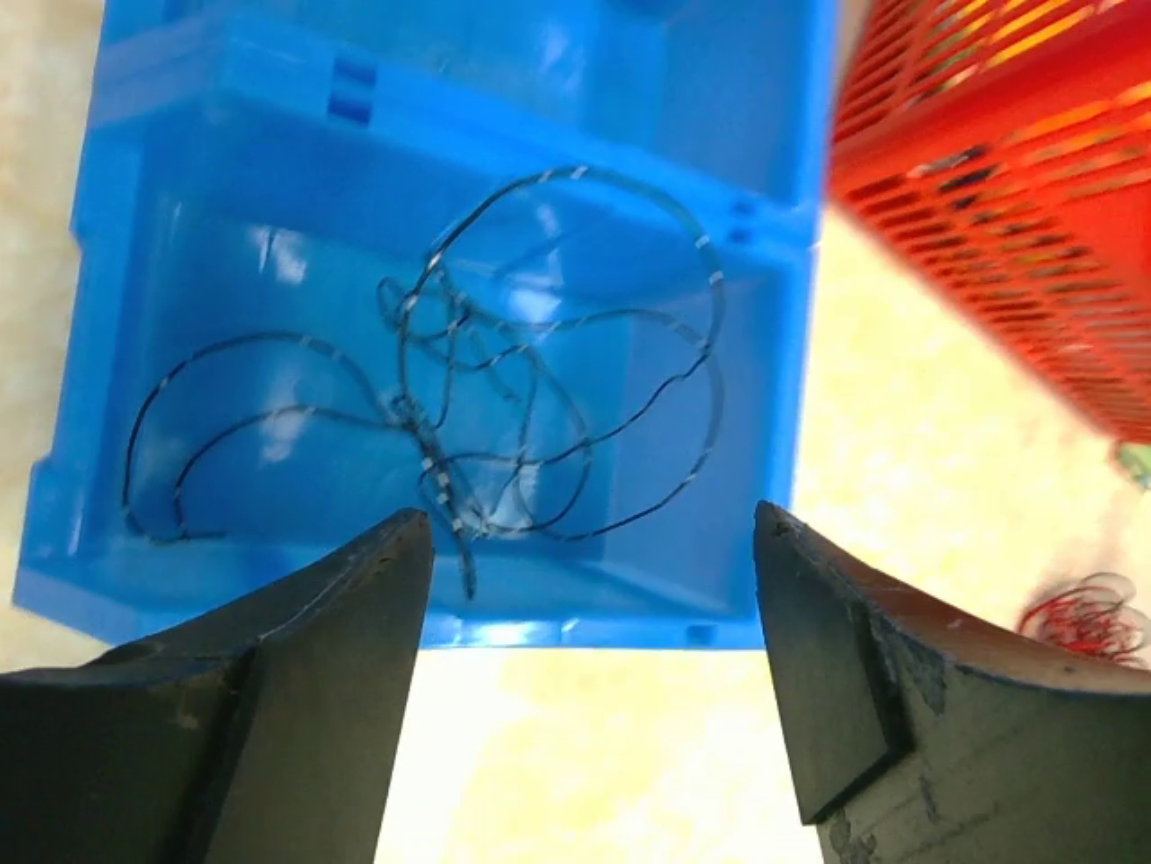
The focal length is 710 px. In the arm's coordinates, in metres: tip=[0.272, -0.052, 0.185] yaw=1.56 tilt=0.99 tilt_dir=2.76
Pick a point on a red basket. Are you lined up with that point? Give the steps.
Red basket: at (993, 153)
Going straight down, the gripper lands at: (399, 488)
Gap right in the image ≈ 0.243 m
Gap up in the image ≈ 0.152 m
Image right, in the arm's axes = (cos(yaw), sin(yaw)) = (cos(1.56), sin(1.56)) = (0.011, 1.000)
Image up, in the arm's axes = (-sin(yaw), cos(yaw)) = (-1.000, 0.011)
Move = gap right * image right + gap up * image up = 0.243 * (0.011, 1.000) + 0.152 * (-1.000, 0.011) = (-0.149, 0.245) m
Target = tip + move = (0.272, -0.052) + (-0.149, 0.245) = (0.123, 0.193) m
Length of the move = sqrt((-0.149)^2 + 0.245^2) = 0.287 m
Lined up (within 0.02 m)? 0.287 >= 0.02, so no
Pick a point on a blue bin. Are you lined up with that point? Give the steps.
Blue bin: at (461, 260)
Going straight down, the gripper lands at: (399, 488)
Gap right in the image ≈ 0.021 m
Gap up in the image ≈ 0.096 m
Image right, in the arm's axes = (cos(yaw), sin(yaw)) = (cos(1.56), sin(1.56)) = (0.011, 1.000)
Image up, in the arm's axes = (-sin(yaw), cos(yaw)) = (-1.000, 0.011)
Move = gap right * image right + gap up * image up = 0.021 * (0.011, 1.000) + 0.096 * (-1.000, 0.011) = (-0.096, 0.022) m
Target = tip + move = (0.272, -0.052) + (-0.096, 0.022) = (0.176, -0.030) m
Length of the move = sqrt((-0.096)^2 + 0.022^2) = 0.098 m
Lined up (within 0.02 m)? 0.098 >= 0.02, so no
